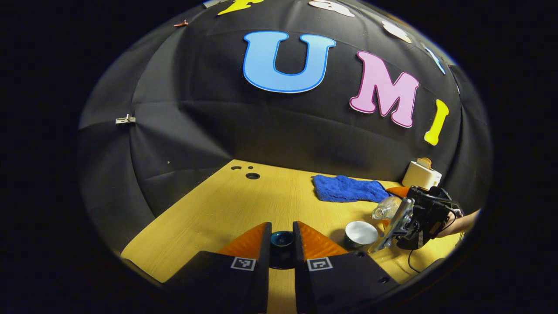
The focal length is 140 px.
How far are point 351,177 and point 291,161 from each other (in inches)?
11.83

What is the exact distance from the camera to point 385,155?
19.77 inches

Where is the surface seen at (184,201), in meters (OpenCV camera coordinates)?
(-0.255, 0.130, 0.291)

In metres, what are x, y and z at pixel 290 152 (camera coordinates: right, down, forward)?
(0.045, -0.030, 0.565)

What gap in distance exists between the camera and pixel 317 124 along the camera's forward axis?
481 millimetres

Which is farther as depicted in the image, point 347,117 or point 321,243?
point 347,117

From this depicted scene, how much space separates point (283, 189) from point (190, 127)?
1.575ft

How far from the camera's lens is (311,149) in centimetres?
54.3

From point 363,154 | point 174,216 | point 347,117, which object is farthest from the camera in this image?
point 363,154

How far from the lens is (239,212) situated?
0.311 m

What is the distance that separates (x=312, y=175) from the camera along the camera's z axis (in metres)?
0.582

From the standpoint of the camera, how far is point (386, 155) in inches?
19.76

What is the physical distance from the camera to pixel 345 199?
0.405 m

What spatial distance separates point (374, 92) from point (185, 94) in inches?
29.72

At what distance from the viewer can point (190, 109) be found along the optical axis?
1.509ft

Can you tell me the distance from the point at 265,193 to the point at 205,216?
0.666 ft

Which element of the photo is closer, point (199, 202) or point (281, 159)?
point (199, 202)

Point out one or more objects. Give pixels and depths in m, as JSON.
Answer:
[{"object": "dark teacup lid", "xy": [281, 239], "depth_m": 0.107}, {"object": "desk", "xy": [209, 209], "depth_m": 0.293}]
